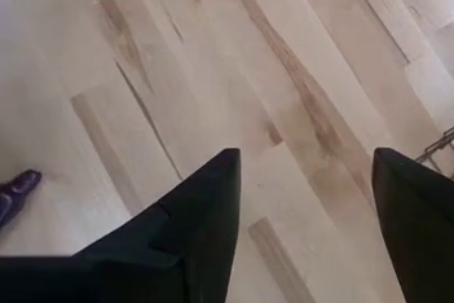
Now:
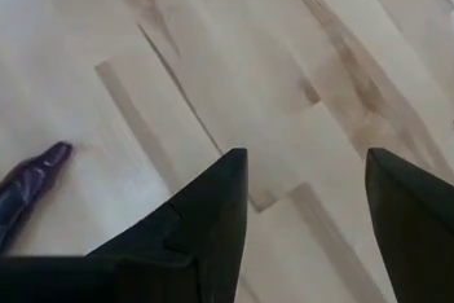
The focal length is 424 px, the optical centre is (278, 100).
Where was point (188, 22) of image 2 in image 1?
[163, 61]
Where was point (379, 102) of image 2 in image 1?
[337, 146]
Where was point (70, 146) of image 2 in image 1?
[39, 174]
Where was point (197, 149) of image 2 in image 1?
[163, 182]
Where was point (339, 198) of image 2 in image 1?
[295, 235]
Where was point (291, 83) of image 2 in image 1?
[256, 124]
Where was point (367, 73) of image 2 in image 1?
[327, 118]
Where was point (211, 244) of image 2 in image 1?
on the gripper
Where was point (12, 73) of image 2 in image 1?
out of view
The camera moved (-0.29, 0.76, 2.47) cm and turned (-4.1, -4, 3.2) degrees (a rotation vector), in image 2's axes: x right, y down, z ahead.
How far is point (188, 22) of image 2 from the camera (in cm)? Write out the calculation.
Same point in image 1: (163, 61)
Lens distortion: small
Without the rotation = (163, 61) rotated by (4.1, 4, -3.2) degrees = (191, 37)
Parallax in y = 37 - 22 = 15 px
Pixels from centre = 37 - 100 = -63 px
Depth = (focal length · move down - pixels from centre · move ahead) / parallax = (424 · 0.76 - (-63) · 2.47) / 15 = (322.24 - (-155.61)) / 15 = 477.85 / 15 = 31.9 cm
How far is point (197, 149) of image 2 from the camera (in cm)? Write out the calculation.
Same point in image 1: (163, 182)
Lens distortion: small
Without the rotation = (163, 182) rotated by (4.1, 4, -3.2) degrees = (199, 155)
Parallax in y = 155 - 149 = 6 px, too small to triangulate
Depth by eye ≈ 30.7 cm
